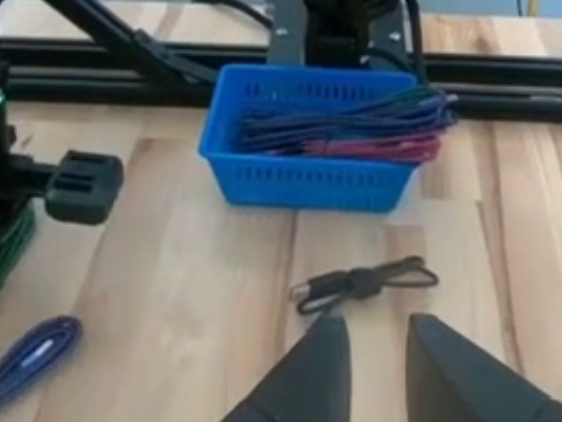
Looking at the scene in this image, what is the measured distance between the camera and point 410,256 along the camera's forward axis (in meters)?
0.459

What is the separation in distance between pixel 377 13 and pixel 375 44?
28 millimetres

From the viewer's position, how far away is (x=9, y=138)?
405 millimetres

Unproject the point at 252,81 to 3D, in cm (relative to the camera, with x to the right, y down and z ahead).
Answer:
(-2.2, -10.1, 53.0)

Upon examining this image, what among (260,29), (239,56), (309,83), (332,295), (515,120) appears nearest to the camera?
(332,295)

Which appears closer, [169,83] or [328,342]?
[328,342]

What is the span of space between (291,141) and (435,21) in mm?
285

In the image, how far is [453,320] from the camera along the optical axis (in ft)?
1.393

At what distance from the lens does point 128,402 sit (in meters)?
0.389

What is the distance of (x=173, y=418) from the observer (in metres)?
0.380

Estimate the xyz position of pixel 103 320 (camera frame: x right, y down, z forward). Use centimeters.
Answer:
(-11.3, 7.0, 43.2)

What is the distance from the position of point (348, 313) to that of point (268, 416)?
366mm

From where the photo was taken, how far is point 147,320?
0.431 metres

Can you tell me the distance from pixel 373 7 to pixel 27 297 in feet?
1.089

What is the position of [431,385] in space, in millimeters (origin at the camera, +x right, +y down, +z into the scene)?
(20, 23, 87)

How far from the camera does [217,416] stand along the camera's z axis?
1.248 ft

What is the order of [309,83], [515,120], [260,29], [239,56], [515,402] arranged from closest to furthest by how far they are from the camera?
1. [515,402]
2. [309,83]
3. [515,120]
4. [239,56]
5. [260,29]

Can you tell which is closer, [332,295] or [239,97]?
[332,295]

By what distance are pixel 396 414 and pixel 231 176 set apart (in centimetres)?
19.8

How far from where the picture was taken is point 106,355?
0.412 meters

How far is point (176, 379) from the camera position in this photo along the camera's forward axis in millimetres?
398

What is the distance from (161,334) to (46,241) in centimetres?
12.2

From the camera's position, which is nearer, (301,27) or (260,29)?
(301,27)
